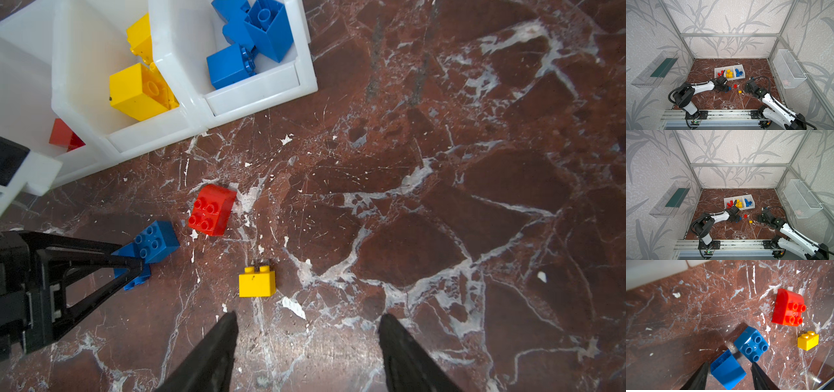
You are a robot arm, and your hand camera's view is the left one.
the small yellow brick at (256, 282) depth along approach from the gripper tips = 9 centimetres.
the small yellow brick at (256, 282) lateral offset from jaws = Left: 4 centimetres.
